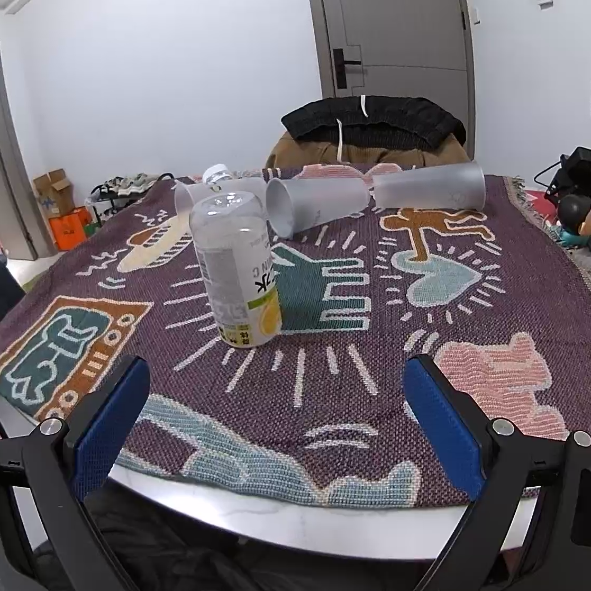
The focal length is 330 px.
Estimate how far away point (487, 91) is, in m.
1.216
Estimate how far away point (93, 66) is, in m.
1.672
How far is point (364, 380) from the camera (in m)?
0.240
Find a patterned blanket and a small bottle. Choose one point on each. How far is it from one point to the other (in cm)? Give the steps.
Patterned blanket: at (306, 417), depth ≈ 22.0 cm
Small bottle: at (230, 221), depth ≈ 24.0 cm
Gap in the image plane ≈ 15.4 cm
Depth gap = 24.0 - 22.0 = 2.0 cm
Total distance = sqrt(gap in the image plane^2 + depth gap^2) = sqrt(15.4^2 + 2.0^2) = 15.5 cm
